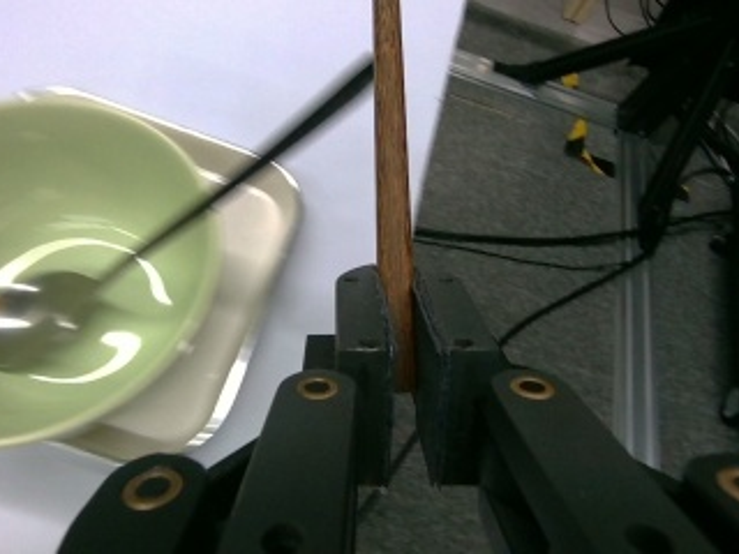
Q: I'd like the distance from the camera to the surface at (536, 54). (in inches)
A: The depth is 54.1 in.
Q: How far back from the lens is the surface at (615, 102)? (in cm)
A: It's roughly 132.6 cm from the lens.
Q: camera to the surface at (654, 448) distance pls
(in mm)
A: Around 965 mm.
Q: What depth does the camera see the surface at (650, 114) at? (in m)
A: It's roughly 1.230 m from the lens.
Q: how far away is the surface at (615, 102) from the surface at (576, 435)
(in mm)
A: 1484 mm or so.
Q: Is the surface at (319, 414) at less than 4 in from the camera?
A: Yes
